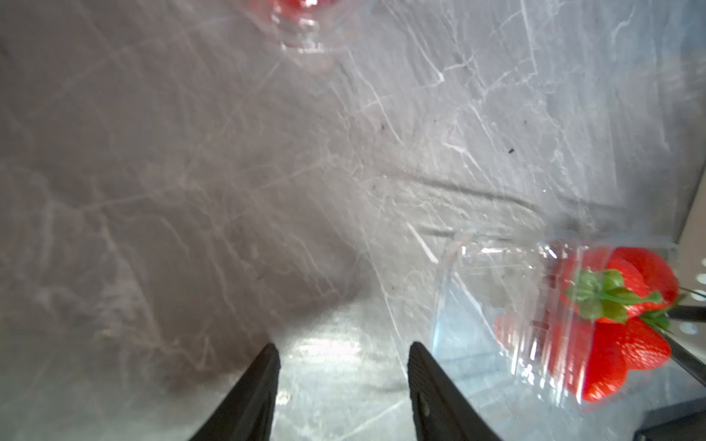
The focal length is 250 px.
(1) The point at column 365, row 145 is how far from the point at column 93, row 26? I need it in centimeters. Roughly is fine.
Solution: ~9 cm
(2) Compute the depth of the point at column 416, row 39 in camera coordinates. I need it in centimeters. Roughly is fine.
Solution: Close to 11 cm.
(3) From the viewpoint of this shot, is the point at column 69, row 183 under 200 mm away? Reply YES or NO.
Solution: YES
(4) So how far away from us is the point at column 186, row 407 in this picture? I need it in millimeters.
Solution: Depth: 91 mm.
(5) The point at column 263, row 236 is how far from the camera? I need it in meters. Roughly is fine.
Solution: About 0.09 m from the camera.
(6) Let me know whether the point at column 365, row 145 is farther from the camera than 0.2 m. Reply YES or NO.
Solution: NO
